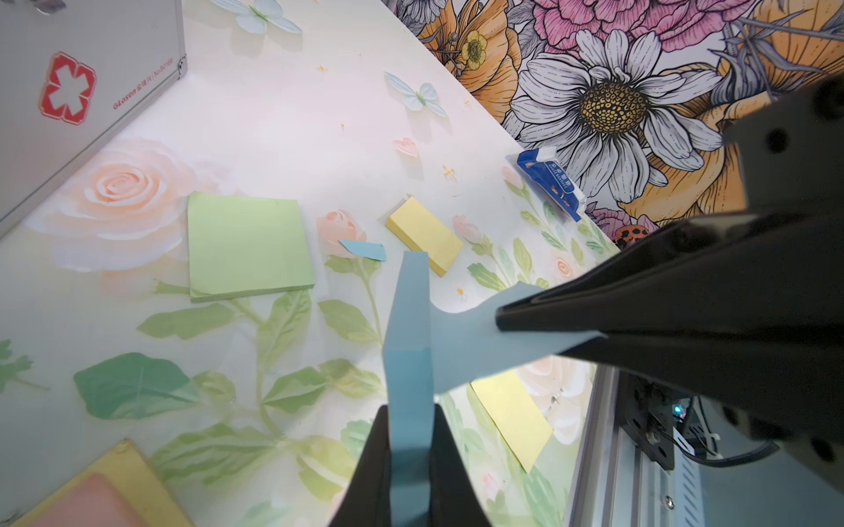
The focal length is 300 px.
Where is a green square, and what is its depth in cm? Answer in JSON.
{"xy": [247, 247], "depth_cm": 21.9}
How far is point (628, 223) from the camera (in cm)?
60.0
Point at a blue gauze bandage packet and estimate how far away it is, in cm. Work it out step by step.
Location: (537, 161)
Edge pixels: (529, 150), (581, 200)
Size in pixels = sqrt((581 - 529)**2 + (200 - 150)**2) = 72 px
Physical size ~ 11.8 cm
Distance = focal length * physical size / size in pixels = 300 * 11.8 / 72 = 49.2 cm
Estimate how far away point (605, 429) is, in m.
0.303
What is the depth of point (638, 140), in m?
0.535
